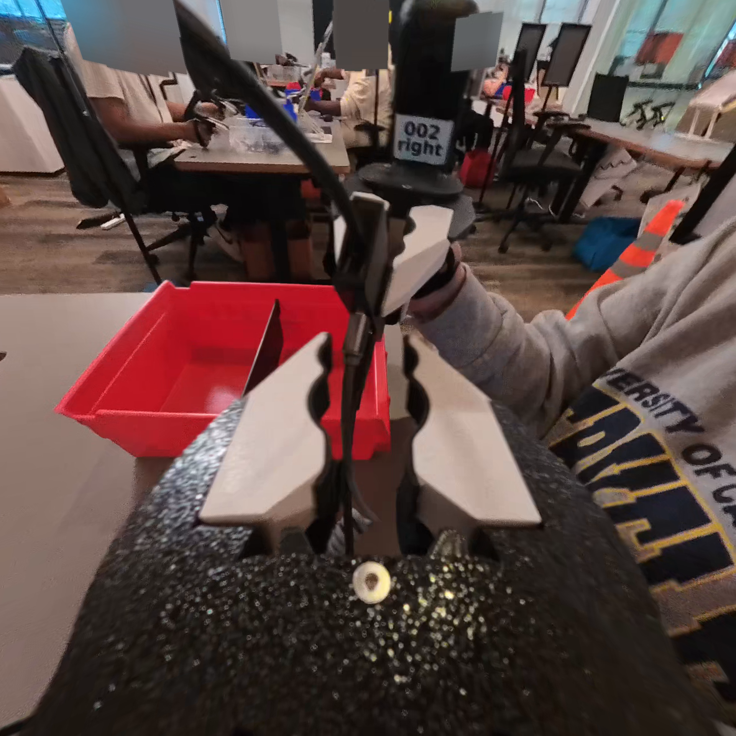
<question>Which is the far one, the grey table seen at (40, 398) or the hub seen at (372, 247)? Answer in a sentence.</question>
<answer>Between the hub seen at (372, 247) and the grey table seen at (40, 398), the one that lies farther from the camera is the grey table.</answer>
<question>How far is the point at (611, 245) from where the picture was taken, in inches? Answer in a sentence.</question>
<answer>The point at (611, 245) lies at roughly 80.0 in from the camera.</answer>
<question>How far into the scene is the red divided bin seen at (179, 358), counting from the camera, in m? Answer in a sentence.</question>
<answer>The depth of the red divided bin seen at (179, 358) is 0.428 m.</answer>
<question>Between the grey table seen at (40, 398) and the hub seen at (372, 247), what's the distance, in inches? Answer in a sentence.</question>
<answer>The estimated distance from the hub seen at (372, 247) to the grey table seen at (40, 398) is 20.3 in.</answer>
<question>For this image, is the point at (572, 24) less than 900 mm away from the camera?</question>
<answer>nope</answer>
